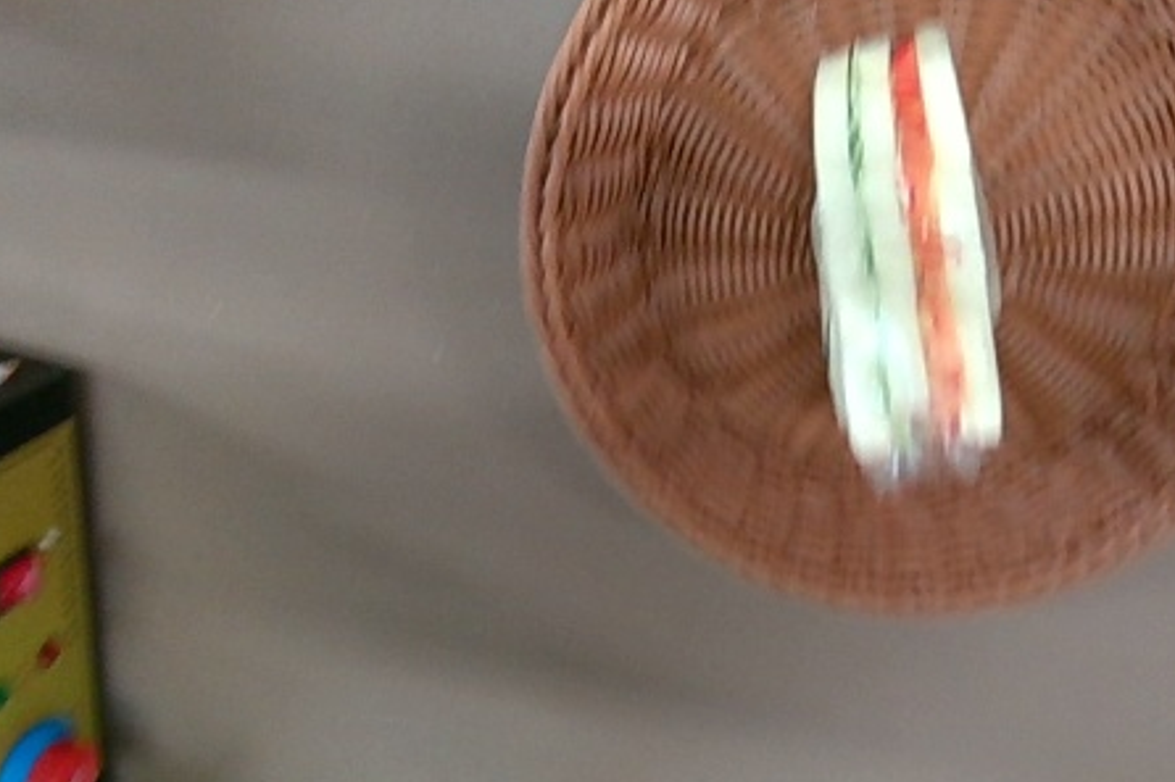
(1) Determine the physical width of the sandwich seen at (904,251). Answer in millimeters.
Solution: 54 mm
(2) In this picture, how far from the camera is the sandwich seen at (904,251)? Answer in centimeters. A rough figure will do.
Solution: 33 cm
